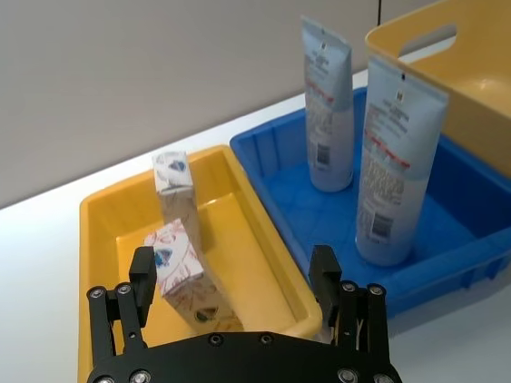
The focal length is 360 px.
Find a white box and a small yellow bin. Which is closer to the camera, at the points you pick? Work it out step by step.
White box: pixel (191, 289), depth ≈ 26.3 cm
Small yellow bin: pixel (270, 294), depth ≈ 36.1 cm
Comparison: 26.3 < 36.1
Closer: white box
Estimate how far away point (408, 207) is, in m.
0.275
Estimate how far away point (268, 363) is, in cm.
11.5
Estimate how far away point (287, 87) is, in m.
0.572
